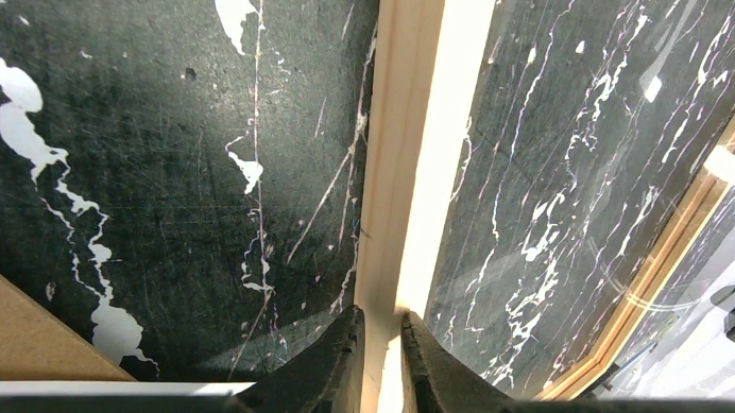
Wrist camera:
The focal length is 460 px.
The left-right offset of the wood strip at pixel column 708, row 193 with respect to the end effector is 26.1 cm right.
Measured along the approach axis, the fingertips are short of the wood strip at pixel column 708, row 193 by 19.2 cm.
